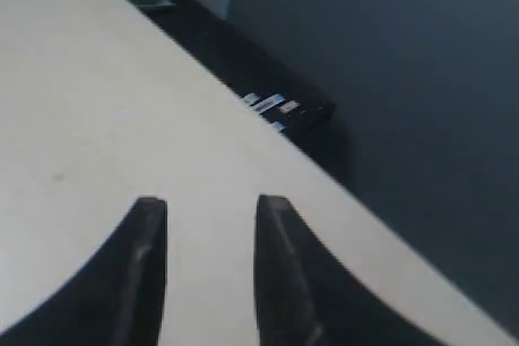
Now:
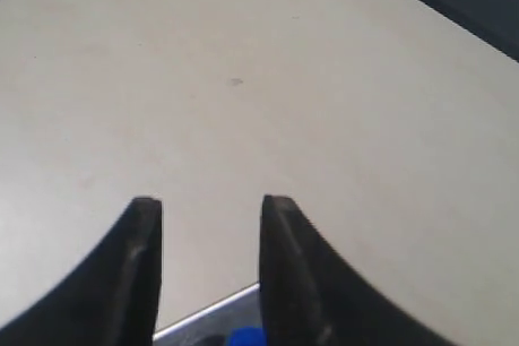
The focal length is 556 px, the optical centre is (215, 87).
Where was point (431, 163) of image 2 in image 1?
[216, 243]
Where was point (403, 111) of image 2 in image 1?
[200, 197]
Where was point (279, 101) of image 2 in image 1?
[100, 195]
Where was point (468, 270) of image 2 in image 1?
[232, 335]
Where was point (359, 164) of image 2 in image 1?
hidden
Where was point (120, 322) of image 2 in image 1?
on the gripper
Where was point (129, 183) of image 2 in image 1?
out of view
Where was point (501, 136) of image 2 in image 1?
hidden
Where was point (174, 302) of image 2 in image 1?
out of view
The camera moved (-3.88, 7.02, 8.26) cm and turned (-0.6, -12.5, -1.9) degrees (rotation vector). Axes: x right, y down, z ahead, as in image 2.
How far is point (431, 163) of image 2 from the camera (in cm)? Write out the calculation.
Match in image 1: (216, 243)
Lens distortion: small
Without the rotation = (216, 243) rotated by (0.6, 12.5, 1.9) degrees = (334, 242)
Disparity in x = 334 - 431 = -97 px
Pixels from centre = 334 - 215 = 119 px
Depth = (focal length · move right - pixels from centre · move ahead) / disparity = (556 · (-3.88) - 119 · 8.26) / (-97) = (-2157.28 - 982.94) / (-97) = -3140.22 / (-97) = 32.4 cm
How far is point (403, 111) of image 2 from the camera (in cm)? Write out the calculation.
Match in image 1: (200, 197)
Lens distortion: small
Without the rotation = (200, 197) rotated by (0.6, 12.5, 1.9) degrees = (319, 194)
Disparity in x = 319 - 403 = -84 px
Pixels from centre = 319 - 215 = 104 px
Depth = (focal length · move right - pixels from centre · move ahead) / disparity = (556 · (-3.88) - 104 · 8.26) / (-84) = (-2157.28 - 859.04) / (-84) = -3016.32 / (-84) = 35.9 cm
